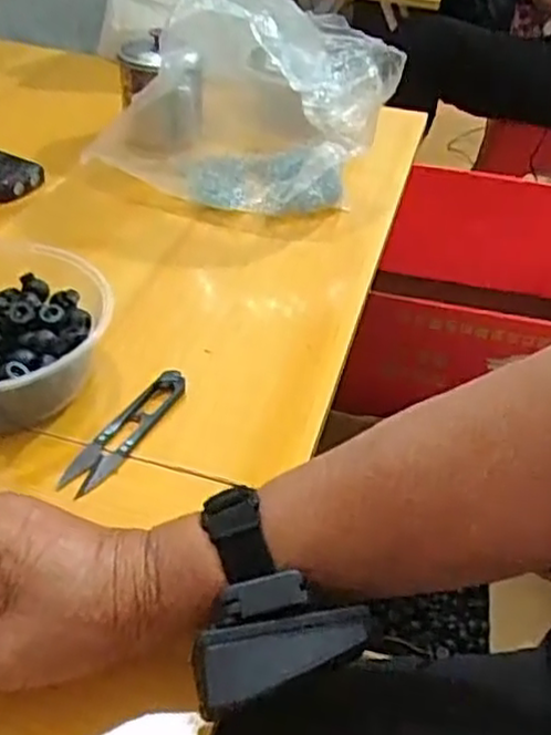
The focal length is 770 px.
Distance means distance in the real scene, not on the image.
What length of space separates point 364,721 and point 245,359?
0.795ft

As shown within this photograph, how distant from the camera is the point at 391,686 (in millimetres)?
363

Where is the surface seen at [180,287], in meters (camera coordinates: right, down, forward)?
(-0.071, -0.060, 0.574)

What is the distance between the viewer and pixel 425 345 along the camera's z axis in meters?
0.854

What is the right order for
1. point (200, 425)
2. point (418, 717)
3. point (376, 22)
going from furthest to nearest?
1. point (376, 22)
2. point (200, 425)
3. point (418, 717)

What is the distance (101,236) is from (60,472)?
244 millimetres

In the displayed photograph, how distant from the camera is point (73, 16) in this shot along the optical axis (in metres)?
1.274

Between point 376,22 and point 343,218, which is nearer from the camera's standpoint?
point 343,218

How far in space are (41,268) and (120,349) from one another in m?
0.073

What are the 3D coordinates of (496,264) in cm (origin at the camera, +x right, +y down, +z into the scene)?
(33.9, -15.9, 116.4)

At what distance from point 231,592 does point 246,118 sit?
1.816ft

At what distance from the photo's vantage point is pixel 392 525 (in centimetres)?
31.1

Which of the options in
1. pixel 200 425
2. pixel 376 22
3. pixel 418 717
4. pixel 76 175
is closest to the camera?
pixel 418 717

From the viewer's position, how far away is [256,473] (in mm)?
445

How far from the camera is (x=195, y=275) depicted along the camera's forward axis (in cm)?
58.6

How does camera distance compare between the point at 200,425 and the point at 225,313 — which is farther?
the point at 225,313

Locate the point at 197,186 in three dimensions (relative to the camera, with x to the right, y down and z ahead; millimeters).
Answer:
(-69, -160, 673)

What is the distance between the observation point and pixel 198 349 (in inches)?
20.42

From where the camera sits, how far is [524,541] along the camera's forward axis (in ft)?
1.022

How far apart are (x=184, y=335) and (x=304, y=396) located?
9.8 centimetres

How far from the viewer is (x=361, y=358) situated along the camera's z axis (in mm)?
870

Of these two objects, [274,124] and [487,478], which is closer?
[487,478]

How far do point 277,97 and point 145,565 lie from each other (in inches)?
22.05
